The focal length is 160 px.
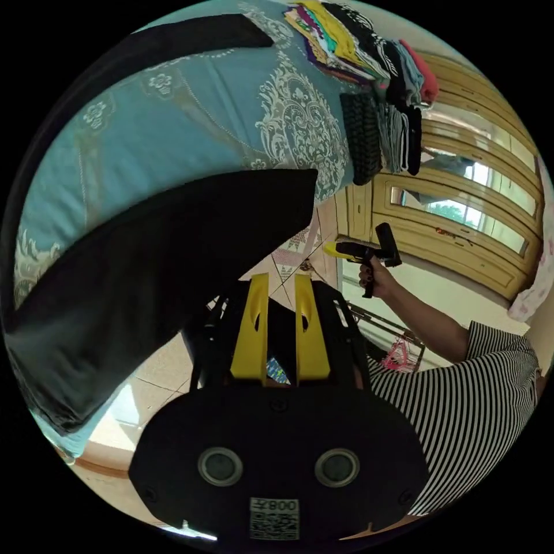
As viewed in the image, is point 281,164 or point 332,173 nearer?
point 281,164

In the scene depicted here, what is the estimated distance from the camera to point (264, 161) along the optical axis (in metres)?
0.421

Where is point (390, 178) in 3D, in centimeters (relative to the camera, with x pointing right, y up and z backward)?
(140.9, 132.7, -151.4)

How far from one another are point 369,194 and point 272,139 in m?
2.122

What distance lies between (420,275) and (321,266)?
1.697 m

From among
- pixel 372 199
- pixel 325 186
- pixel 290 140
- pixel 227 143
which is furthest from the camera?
pixel 372 199

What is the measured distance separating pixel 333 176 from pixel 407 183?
1.628 metres

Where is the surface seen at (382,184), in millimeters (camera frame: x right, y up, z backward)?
(1364, 1302, -1644)

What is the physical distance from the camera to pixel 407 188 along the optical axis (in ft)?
4.709

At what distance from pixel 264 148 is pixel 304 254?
6.479ft

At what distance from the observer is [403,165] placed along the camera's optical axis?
876mm

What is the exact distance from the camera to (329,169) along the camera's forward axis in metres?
0.646

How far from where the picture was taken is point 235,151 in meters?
0.351

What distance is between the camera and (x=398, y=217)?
1.776 metres

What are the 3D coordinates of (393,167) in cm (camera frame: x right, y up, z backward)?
(96.9, 98.3, -95.3)

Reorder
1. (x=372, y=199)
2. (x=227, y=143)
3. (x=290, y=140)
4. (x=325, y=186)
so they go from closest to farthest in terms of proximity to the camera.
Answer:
(x=227, y=143) < (x=290, y=140) < (x=325, y=186) < (x=372, y=199)

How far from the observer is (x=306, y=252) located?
2338 mm

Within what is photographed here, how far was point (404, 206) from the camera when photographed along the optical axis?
161.0 cm

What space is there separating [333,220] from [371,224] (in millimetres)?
675

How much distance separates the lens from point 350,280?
3183 mm

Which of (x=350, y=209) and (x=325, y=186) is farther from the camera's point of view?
(x=350, y=209)

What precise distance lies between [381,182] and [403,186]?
311mm

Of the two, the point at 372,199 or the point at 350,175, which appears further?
the point at 372,199
